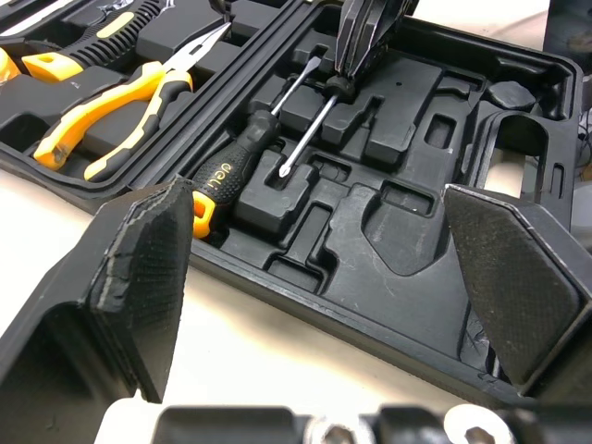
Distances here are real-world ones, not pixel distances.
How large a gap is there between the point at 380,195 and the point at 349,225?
0.124 feet

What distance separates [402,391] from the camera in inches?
6.25

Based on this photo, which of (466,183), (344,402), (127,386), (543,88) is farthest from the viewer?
(543,88)

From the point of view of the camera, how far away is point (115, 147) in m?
0.193

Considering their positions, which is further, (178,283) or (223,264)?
(223,264)

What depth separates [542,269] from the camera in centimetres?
6.3

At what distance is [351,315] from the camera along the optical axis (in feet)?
0.498

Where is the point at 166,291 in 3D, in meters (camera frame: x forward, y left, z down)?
(0.075, 0.026, 0.015)

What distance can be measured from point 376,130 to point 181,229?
15.8cm

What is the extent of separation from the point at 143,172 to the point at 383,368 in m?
0.148

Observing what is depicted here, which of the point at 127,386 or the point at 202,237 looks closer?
the point at 127,386

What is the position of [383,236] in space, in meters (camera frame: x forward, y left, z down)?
(0.195, -0.046, 0.009)

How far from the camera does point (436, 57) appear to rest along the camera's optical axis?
277 millimetres

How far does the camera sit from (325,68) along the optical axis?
242 millimetres

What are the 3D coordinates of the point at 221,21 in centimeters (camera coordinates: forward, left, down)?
(26.1, 5.4, -14.3)

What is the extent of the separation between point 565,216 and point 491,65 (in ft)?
0.463

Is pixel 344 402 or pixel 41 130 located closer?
pixel 344 402

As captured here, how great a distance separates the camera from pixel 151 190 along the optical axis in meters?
0.084

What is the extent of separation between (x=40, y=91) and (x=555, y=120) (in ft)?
1.042

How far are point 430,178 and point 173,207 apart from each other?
0.562ft

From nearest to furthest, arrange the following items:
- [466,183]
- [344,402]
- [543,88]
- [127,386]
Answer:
[127,386] < [344,402] < [466,183] < [543,88]

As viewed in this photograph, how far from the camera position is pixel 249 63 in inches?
9.18

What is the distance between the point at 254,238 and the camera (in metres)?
0.187
